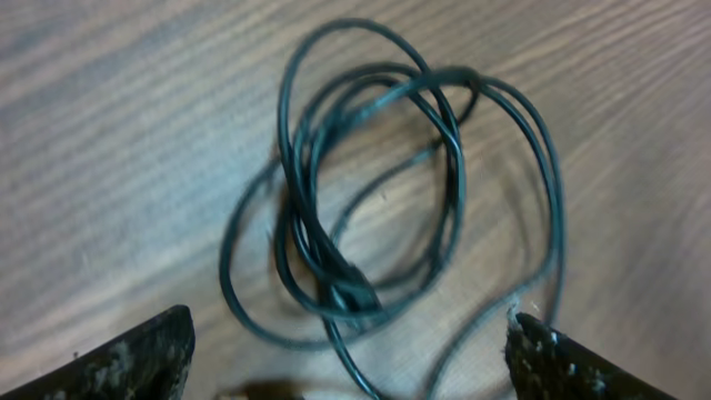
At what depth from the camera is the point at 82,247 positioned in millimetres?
159

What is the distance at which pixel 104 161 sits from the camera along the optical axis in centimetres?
16.7

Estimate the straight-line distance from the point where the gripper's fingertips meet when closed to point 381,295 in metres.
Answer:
0.10

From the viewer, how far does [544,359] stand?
0.08m

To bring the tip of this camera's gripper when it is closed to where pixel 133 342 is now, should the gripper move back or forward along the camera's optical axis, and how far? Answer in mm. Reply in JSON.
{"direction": "back", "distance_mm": 24}

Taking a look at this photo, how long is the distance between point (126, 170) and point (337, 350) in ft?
0.44

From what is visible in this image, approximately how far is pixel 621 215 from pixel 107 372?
29.3 centimetres

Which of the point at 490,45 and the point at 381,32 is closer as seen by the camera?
the point at 381,32

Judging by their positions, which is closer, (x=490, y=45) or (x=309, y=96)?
(x=309, y=96)

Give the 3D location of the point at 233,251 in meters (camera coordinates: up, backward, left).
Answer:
(-0.025, -0.176, 0.060)

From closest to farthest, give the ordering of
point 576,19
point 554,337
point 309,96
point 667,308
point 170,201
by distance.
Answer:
point 554,337, point 170,201, point 309,96, point 667,308, point 576,19

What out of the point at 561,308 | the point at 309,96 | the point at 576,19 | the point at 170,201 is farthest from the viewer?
the point at 576,19

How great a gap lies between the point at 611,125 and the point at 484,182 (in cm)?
12.0

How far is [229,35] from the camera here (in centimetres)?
19.4

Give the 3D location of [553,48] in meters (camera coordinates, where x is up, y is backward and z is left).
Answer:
(0.109, -0.255, -0.140)

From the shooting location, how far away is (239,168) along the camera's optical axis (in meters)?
0.18

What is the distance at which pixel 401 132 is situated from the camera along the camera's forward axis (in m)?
0.21

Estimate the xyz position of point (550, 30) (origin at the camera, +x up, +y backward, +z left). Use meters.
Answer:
(0.122, -0.257, -0.139)

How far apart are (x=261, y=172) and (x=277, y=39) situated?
0.08 metres

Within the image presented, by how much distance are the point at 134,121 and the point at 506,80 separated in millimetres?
221

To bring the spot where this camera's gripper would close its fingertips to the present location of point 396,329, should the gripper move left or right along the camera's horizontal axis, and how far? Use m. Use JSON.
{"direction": "right", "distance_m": 0.022}

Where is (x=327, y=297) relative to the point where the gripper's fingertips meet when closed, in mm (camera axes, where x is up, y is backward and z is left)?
(-11, -70, 13)

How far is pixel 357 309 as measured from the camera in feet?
0.54

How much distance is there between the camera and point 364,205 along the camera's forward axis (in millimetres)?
198

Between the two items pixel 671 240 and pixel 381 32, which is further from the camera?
pixel 671 240

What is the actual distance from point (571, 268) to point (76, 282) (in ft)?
0.89

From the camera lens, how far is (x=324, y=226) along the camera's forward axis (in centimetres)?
19.0
